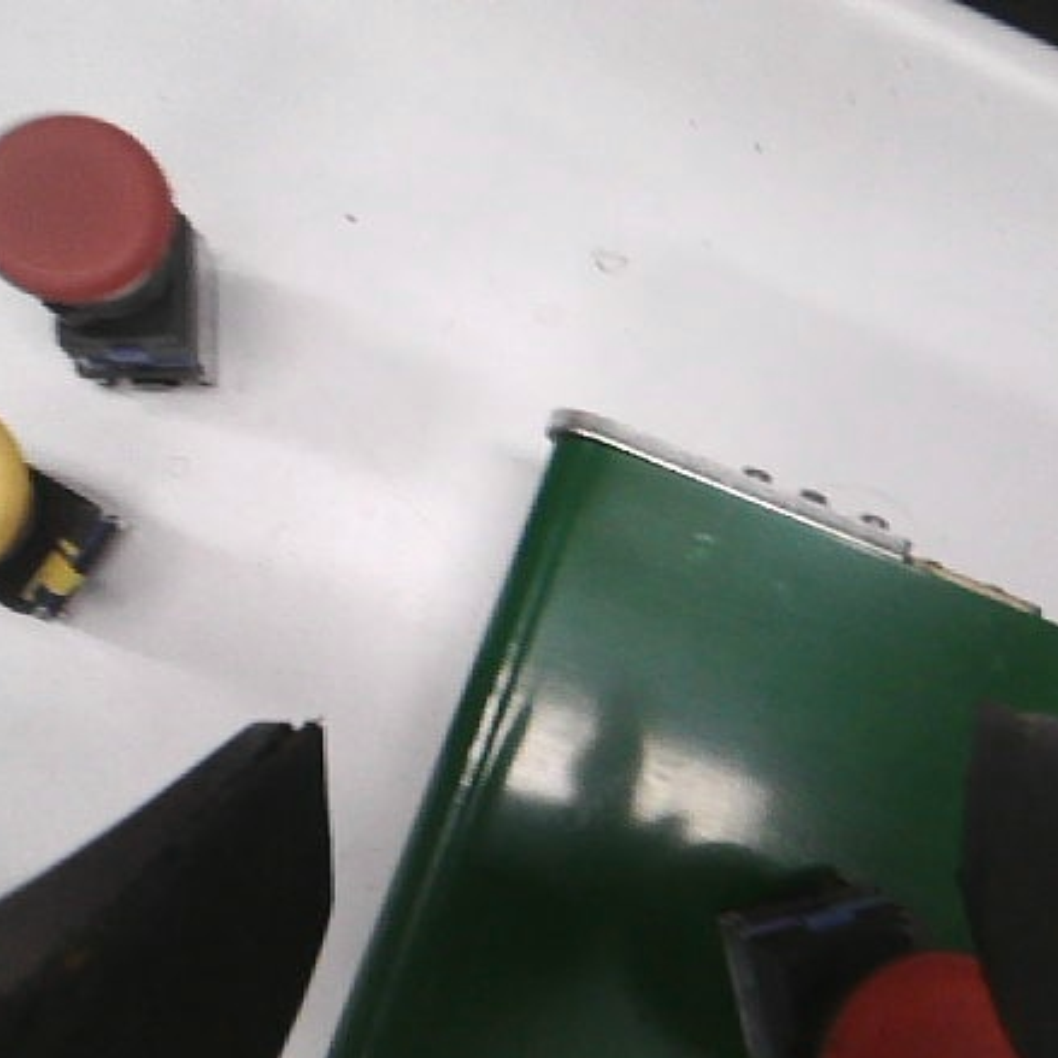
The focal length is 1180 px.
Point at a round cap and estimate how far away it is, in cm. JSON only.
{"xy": [73, 215], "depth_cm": 23.6}
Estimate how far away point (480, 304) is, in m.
0.324
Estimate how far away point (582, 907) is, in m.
0.237
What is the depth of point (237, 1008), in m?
0.096
